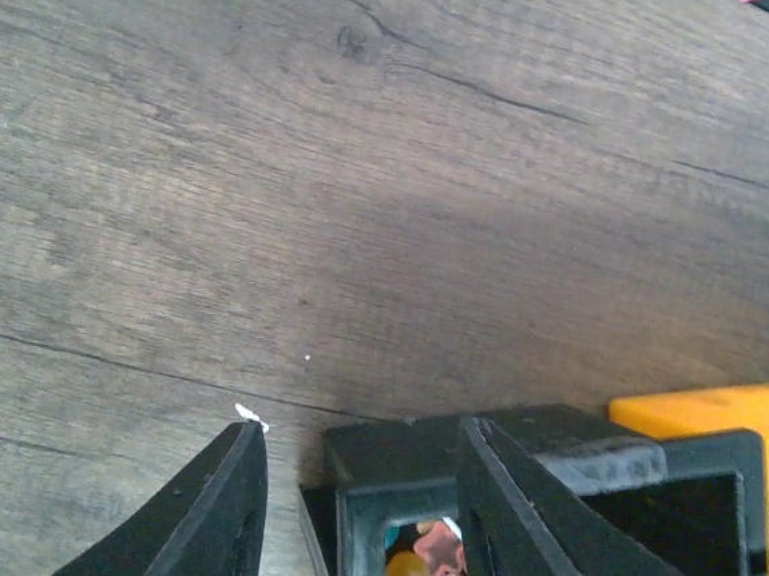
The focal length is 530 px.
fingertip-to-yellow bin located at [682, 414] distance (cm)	15.7
